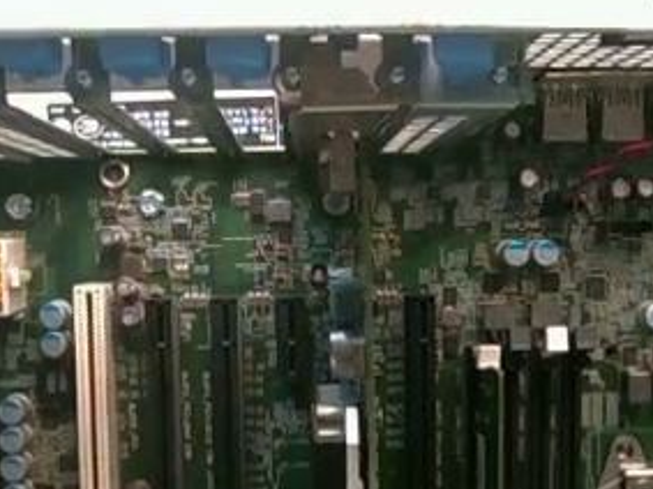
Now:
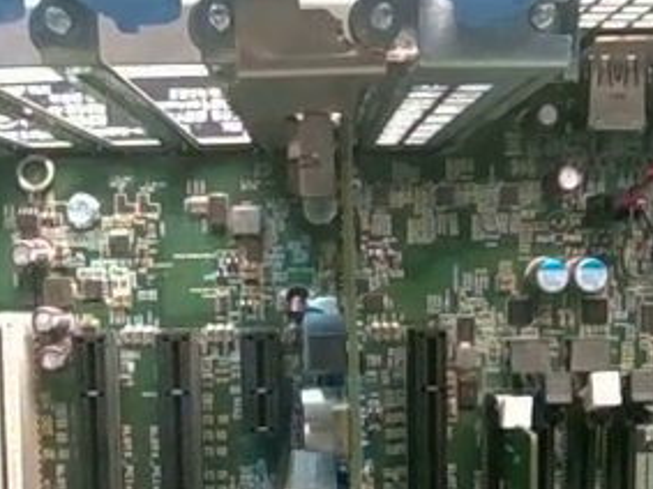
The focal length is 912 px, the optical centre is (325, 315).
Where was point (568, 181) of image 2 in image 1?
[528, 180]
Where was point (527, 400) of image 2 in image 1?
[496, 348]
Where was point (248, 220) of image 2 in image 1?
[281, 211]
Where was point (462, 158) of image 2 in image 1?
[447, 162]
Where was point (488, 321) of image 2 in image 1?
[467, 290]
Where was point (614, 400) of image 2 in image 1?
[564, 347]
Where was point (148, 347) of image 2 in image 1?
[202, 310]
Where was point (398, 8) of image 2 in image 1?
[407, 69]
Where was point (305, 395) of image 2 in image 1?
[334, 336]
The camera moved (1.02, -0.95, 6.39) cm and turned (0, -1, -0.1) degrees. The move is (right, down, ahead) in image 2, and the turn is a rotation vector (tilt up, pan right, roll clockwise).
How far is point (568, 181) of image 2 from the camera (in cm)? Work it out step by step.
In image 1: (528, 180)
Lens distortion: small
Corrected for the turn = (528, 180) rotated by (0, 1, 0.1) degrees = (545, 180)
Parallax in x = 545 - 568 = -23 px
Pixels from centre = 545 - 325 = 220 px
Depth = (focal length · move right - pixels from centre · move ahead) / parallax = (912 · 1.02 - 220 · 6.39) / (-23) = (930.24 - 1405.8) / (-23) = -475.56 / (-23) = 20.7 cm
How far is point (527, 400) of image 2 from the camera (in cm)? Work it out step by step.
In image 1: (496, 348)
Lens distortion: small
Corrected for the turn = (496, 348) rotated by (0, 1, 0.1) degrees = (512, 348)
Parallax in y = 348 - 400 = -52 px
Pixels from centre = 348 - 315 = 33 px
Depth = (focal length · move down - pixels from centre · move ahead) / parallax = (912 · (-0.95) - 33 · 6.39) / (-52) = (-866.4 - 210.87) / (-52) = -1077.27 / (-52) = 20.7 cm
